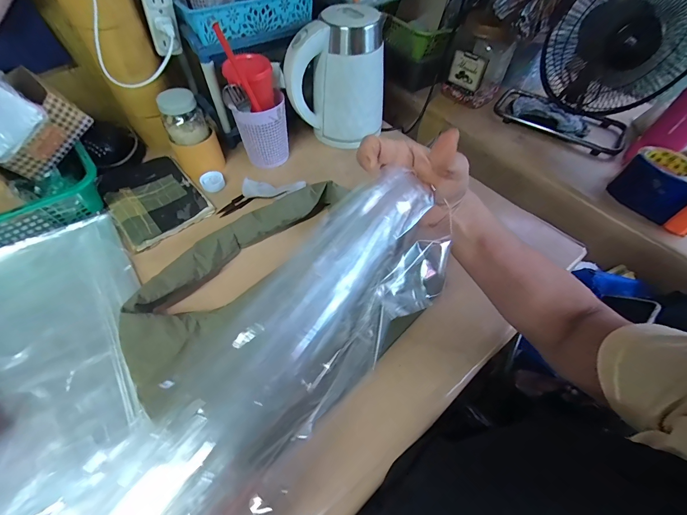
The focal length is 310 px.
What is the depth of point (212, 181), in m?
0.569
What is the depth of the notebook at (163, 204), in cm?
55.3
